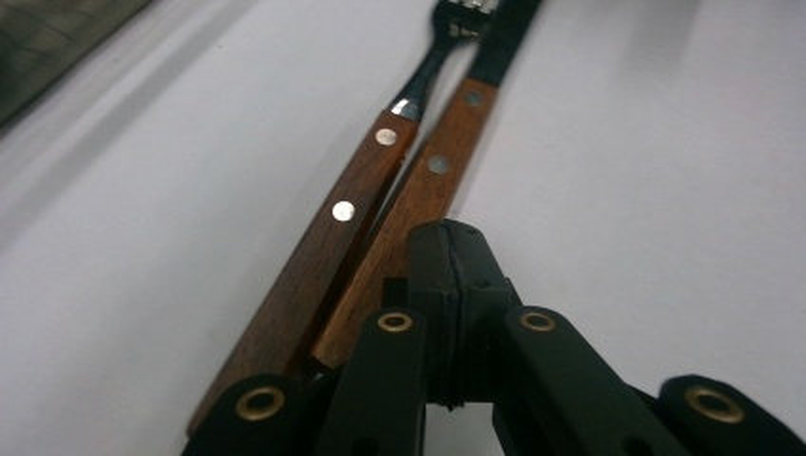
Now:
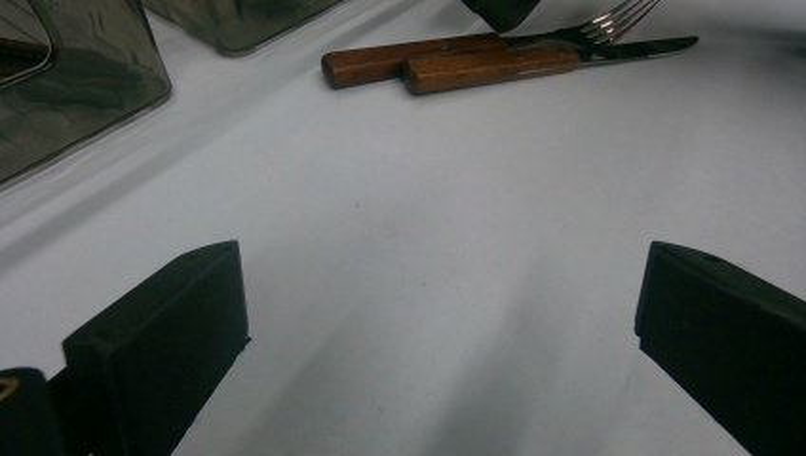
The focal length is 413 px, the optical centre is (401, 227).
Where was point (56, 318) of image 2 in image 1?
out of view
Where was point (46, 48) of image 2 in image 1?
out of view
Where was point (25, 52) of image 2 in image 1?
out of view
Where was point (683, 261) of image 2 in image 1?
on the gripper
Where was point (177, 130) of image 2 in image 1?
out of view
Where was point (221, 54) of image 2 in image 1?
out of view
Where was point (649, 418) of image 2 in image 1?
out of view
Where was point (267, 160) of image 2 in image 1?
out of view
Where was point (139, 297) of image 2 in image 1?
on the gripper
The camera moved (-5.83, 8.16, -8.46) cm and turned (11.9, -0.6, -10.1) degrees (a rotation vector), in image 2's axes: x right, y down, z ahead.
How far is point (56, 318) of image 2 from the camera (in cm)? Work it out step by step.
In image 1: out of view, so can't triangulate
Depth by eye ≈ 11.6 cm
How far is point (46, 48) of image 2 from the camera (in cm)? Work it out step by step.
In image 1: out of view, so can't triangulate
Depth by eye ≈ 13.0 cm
